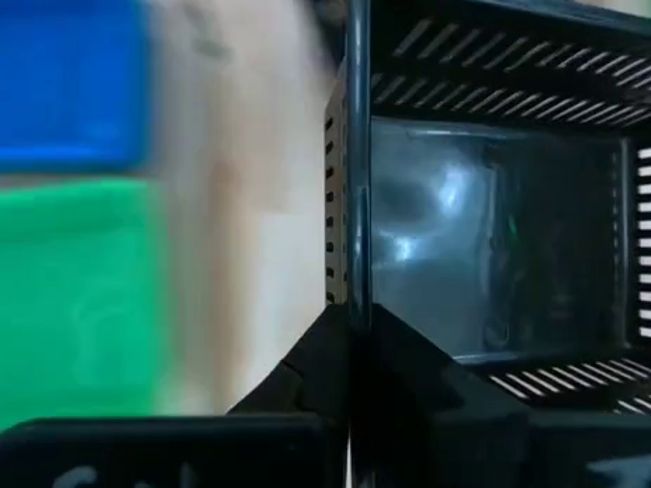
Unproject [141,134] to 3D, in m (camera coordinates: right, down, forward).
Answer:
(-0.100, -0.059, 0.241)

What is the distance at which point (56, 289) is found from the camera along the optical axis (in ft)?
0.845

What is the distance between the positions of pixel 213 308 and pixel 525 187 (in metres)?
0.212

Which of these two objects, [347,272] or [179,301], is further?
[179,301]

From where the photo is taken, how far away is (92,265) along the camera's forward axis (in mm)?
260

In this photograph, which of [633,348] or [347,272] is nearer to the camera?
[347,272]

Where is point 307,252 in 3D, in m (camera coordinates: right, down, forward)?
(-0.013, 0.006, 0.318)

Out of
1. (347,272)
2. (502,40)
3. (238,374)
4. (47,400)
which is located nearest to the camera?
(347,272)

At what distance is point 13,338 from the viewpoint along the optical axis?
254 millimetres

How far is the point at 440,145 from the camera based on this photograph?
0.648 ft

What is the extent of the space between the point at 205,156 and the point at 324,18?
0.146m

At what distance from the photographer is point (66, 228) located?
0.247 meters

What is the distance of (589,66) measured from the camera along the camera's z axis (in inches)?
6.38

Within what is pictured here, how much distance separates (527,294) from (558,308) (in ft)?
0.060

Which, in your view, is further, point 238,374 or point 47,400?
point 238,374

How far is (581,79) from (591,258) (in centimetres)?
8.9

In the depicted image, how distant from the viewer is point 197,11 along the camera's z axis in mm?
333

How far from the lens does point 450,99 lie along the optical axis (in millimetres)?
180

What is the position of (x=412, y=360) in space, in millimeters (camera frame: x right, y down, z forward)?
(14, 19, 75)

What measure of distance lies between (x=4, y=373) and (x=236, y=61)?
252 mm

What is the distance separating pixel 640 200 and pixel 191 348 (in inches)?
9.83

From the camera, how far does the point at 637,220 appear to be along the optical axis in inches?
8.90

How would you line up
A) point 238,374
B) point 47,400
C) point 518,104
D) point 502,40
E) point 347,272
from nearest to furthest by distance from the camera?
point 347,272
point 502,40
point 518,104
point 47,400
point 238,374
